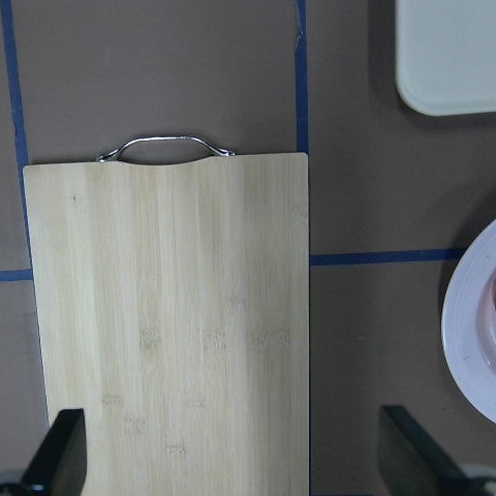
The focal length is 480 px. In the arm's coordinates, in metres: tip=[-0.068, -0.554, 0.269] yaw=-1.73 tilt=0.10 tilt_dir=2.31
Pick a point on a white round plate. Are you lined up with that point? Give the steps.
White round plate: pixel (479, 351)
Where the gripper would land: (223, 261)
Error right in the picture ~ 0.220 m
Error up in the picture ~ -0.076 m
Picture right, in the arm's axes = (cos(yaw), sin(yaw)) = (cos(-1.73), sin(-1.73)) = (-0.159, -0.987)
Picture up, in the arm's axes = (-sin(yaw), cos(yaw)) = (0.987, -0.159)
Move = error right * picture right + error up * picture up = 0.220 * (-0.159, -0.987) + (-0.076) * (0.987, -0.159) = (-0.110, -0.205) m
Target = tip + move = (-0.068, -0.554) + (-0.110, -0.205) = (-0.178, -0.759) m
Distance to move = sqrt((-0.110)**2 + (-0.205)**2) = 0.233 m
Lined up (within 0.02 m)? 0.233 >= 0.02, so no
